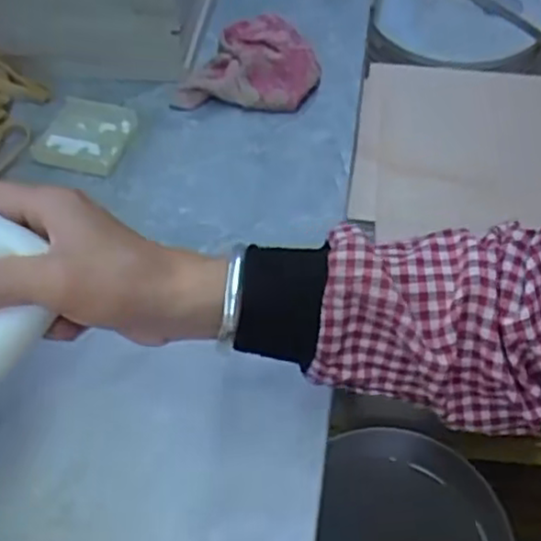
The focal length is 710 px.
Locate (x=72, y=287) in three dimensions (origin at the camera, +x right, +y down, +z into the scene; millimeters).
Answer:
(-94, 8, 334)

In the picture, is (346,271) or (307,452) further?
(307,452)

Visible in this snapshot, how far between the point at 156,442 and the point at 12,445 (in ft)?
0.293

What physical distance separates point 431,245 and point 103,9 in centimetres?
38.6

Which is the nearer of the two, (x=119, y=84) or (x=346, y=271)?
(x=346, y=271)

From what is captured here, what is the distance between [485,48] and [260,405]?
104.9 centimetres

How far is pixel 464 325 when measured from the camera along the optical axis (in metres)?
0.356

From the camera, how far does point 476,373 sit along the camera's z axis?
0.362 metres

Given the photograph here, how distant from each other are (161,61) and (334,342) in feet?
1.324

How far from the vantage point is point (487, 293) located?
13.68 inches

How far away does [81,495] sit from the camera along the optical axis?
431 mm

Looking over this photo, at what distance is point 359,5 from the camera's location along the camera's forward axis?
0.719 m

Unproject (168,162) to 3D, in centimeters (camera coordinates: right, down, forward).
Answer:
(-8.6, -9.1, 59.5)

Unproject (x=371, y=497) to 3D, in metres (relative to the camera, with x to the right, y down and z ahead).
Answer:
(0.155, 0.347, 1.073)

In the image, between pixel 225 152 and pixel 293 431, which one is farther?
pixel 225 152

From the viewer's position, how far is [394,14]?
1147 mm

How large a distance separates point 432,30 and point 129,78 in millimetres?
711

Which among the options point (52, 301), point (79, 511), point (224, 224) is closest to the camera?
point (52, 301)

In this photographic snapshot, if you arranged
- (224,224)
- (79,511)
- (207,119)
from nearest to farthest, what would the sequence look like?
(79,511)
(224,224)
(207,119)

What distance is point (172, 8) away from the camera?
0.611 m

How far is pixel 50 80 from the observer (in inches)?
26.12

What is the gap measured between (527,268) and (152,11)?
404mm

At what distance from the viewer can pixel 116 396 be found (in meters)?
0.462
